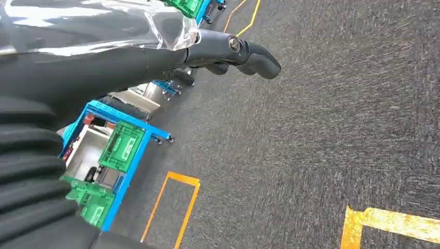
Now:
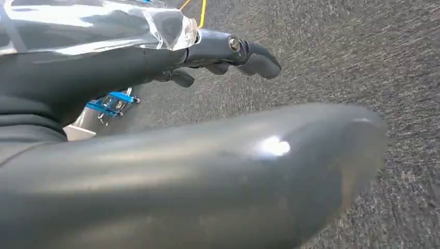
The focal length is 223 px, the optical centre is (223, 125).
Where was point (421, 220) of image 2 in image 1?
out of view
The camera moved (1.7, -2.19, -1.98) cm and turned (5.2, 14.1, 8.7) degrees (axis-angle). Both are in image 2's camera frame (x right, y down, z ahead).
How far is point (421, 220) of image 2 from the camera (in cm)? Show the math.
Same point in image 1: out of view, so can't triangulate
Depth ≈ 30.6 cm
